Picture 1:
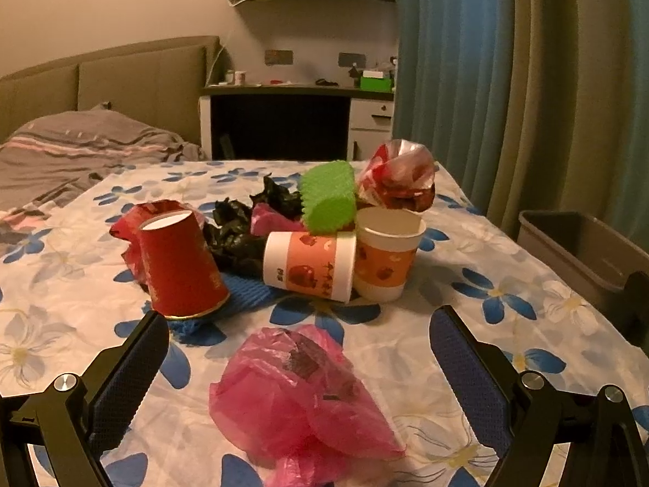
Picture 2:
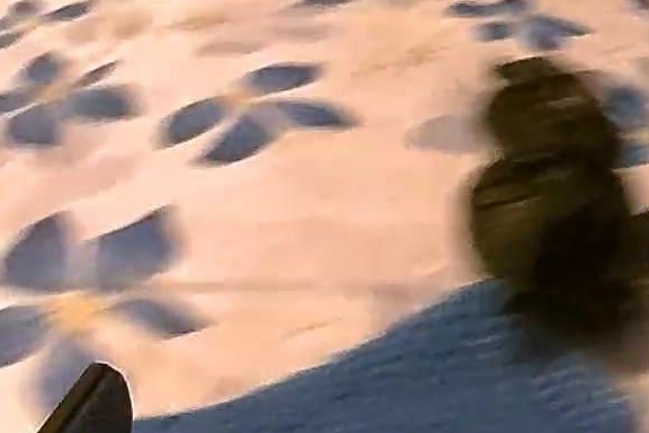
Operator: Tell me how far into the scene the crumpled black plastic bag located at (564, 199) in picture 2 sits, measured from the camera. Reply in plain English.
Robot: The crumpled black plastic bag located at (564, 199) in picture 2 sits 0.202 m from the camera.
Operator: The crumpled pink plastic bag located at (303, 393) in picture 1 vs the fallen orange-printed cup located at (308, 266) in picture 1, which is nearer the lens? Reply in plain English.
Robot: Looking at the crumpled pink plastic bag located at (303, 393) in picture 1 and the fallen orange-printed cup located at (308, 266) in picture 1, what sits nearer the lens is the crumpled pink plastic bag.
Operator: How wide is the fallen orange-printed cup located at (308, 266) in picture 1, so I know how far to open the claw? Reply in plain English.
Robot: The width across the fallen orange-printed cup located at (308, 266) in picture 1 works out to 0.055 m.
